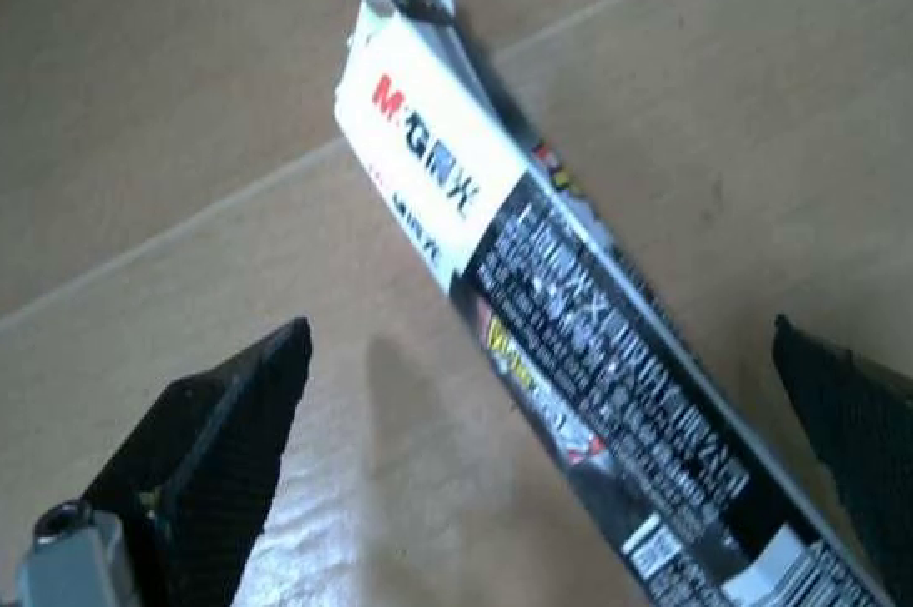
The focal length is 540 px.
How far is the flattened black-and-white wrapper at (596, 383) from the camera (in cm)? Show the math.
Actual size ≈ 3.6 cm
Edge pixels: (536, 429), (674, 326)
Apparent size = √((674 − 536)² + (429 − 326)²) = 172 px
Distance from the camera = focal length × actual size / apparent size = 540 × 3.6 / 172 = 11.3 cm
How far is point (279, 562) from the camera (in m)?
0.14
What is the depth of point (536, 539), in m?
0.14
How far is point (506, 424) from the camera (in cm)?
14.2
